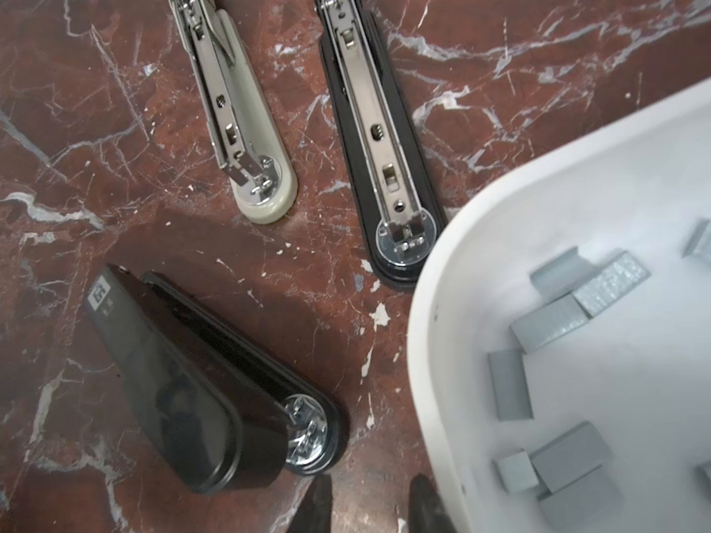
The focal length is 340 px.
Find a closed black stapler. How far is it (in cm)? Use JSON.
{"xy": [190, 391], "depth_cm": 10.9}
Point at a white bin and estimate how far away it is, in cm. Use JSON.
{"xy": [422, 359], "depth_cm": 9.3}
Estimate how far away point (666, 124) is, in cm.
8.8
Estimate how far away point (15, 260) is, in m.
0.249
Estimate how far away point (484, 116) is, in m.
0.171
